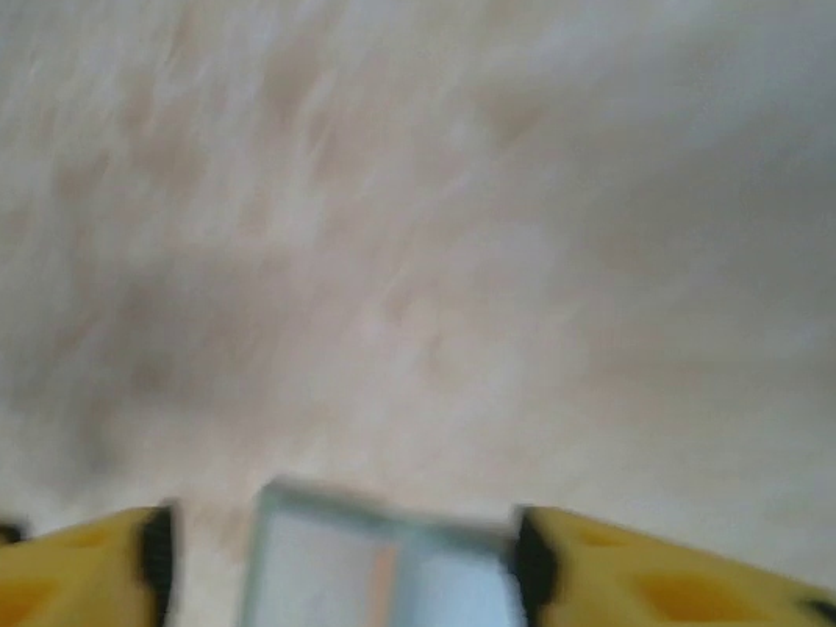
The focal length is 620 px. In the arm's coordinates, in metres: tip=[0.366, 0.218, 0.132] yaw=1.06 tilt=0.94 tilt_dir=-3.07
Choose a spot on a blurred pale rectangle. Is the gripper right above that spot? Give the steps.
Blurred pale rectangle: pixel (310, 594)
Going straight down, the gripper lands at: (585, 513)
Offset right in the picture: about -0.106 m
Offset up in the picture: about -0.031 m
Picture right, in the arm's axes = (cos(yaw), sin(yaw)) = (cos(1.06), sin(1.06)) = (0.489, 0.872)
Picture up, in the arm's axes = (-sin(yaw), cos(yaw)) = (-0.872, 0.489)
Move = offset right * picture right + offset up * picture up = -0.106 * (0.489, 0.872) + (-0.031) * (-0.872, 0.489) = (-0.025, -0.108) m
Goal = tip + move = (0.366, 0.218) + (-0.025, -0.108) = (0.341, 0.110) m
Distance to move = sqrt((-0.025)^2 + (-0.108)^2) = 0.111 m
Lined up (within 0.02 m)? 0.111 >= 0.02, so no
